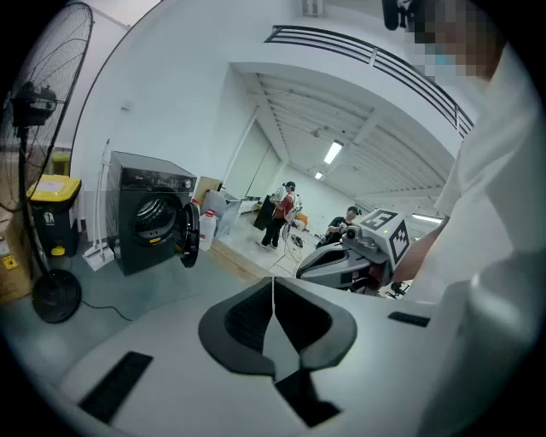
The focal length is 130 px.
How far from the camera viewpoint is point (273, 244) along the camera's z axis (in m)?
3.22

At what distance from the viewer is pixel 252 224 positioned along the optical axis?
4.07m

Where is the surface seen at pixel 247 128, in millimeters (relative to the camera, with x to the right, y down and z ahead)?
(-509, -1851, 2350)

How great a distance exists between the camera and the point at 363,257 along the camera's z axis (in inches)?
6.73

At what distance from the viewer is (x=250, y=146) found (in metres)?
3.02

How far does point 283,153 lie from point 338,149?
320.4cm

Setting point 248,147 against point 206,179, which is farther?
point 248,147

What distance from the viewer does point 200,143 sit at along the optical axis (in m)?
1.60

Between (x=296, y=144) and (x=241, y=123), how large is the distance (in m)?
2.25

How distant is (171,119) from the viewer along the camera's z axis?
1015mm

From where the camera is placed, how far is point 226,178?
262.5cm

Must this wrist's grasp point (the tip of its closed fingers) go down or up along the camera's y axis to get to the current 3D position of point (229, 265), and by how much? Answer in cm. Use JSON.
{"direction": "down", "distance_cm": 60.7}

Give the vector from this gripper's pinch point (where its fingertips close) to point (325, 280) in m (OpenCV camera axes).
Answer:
(0.067, 0.036, 0.054)

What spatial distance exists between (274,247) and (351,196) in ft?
13.24

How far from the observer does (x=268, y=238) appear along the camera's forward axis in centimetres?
311.2

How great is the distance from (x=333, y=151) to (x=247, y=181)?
2.57 metres

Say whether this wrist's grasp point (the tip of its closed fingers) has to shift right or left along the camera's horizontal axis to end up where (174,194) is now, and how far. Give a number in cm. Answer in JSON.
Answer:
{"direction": "left", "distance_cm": 74.4}

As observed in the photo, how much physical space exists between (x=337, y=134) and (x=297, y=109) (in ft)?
3.13

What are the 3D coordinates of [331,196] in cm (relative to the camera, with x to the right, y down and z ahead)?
(249.0, -86.2, 510.8)

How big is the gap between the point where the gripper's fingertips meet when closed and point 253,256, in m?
2.50

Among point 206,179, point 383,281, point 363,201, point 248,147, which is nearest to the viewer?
point 383,281

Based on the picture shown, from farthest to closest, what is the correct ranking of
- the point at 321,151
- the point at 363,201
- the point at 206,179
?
the point at 363,201
the point at 321,151
the point at 206,179

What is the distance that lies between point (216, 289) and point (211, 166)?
1949mm

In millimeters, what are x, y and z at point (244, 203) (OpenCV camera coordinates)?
(-958, -468, 4348)

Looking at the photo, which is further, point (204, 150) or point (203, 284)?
point (204, 150)

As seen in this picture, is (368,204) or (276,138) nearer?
(276,138)

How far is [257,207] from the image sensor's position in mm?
5453
